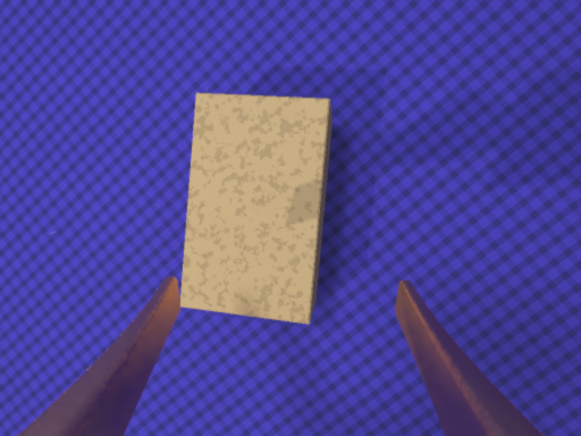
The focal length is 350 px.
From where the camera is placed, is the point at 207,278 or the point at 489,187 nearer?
the point at 207,278

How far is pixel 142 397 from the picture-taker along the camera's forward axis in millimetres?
237

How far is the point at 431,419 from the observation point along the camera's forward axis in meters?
0.21

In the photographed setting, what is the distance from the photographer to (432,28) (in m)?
0.20

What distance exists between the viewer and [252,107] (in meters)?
0.17

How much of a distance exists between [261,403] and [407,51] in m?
0.24

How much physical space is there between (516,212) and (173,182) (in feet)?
0.69

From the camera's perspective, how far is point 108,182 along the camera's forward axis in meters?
0.24

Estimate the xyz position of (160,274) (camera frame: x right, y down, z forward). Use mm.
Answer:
(-87, 38, 232)

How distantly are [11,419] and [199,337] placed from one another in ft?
0.52

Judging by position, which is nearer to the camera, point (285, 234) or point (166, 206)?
point (285, 234)

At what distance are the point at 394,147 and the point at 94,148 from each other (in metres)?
0.20

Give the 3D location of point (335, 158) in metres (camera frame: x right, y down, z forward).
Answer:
(0.028, -0.037, 0.214)

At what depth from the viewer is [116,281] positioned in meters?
0.24

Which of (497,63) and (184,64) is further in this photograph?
(184,64)

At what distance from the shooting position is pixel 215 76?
0.733 ft

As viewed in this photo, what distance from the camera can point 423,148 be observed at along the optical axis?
20.6cm
